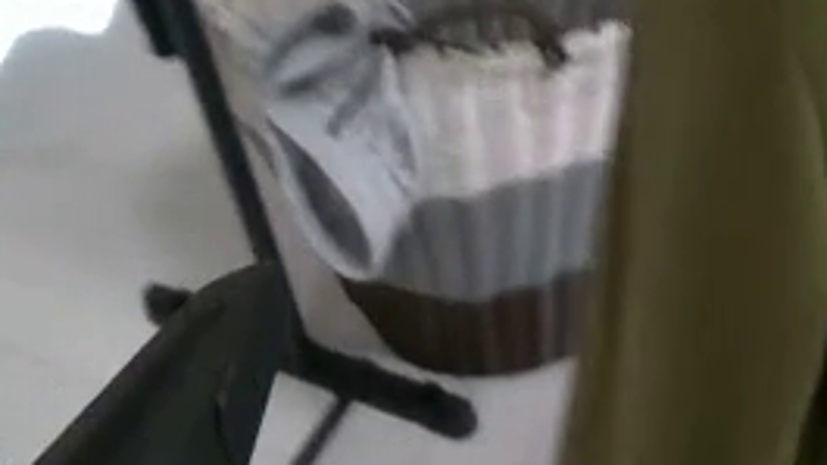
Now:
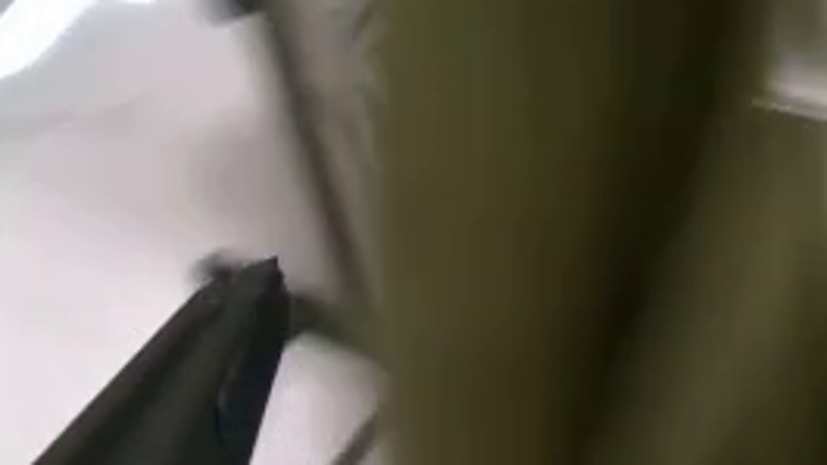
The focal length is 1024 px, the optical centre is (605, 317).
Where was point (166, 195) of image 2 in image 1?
[113, 224]
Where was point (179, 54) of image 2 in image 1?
[118, 88]
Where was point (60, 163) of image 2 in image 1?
[7, 197]
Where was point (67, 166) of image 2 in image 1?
[14, 200]
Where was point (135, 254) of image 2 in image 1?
[84, 283]
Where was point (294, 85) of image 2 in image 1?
[231, 117]
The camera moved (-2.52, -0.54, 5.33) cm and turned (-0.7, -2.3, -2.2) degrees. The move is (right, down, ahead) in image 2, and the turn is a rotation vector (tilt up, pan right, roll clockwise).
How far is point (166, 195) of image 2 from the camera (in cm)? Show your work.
In image 1: (113, 224)
Lens distortion: small
Corrected for the turn = (113, 224) rotated by (0.7, 2.3, 2.2) degrees = (166, 195)
Shift in x = 166 - 166 = 0 px, too small to triangulate
Estimated depth ≈ 115.9 cm
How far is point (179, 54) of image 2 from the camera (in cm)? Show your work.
In image 1: (118, 88)
Lens distortion: small
Corrected for the turn = (118, 88) rotated by (0.7, 2.3, 2.2) degrees = (175, 62)
Shift in y = 62 - 54 = 8 px, too small to triangulate
Estimated depth ≈ 128.2 cm
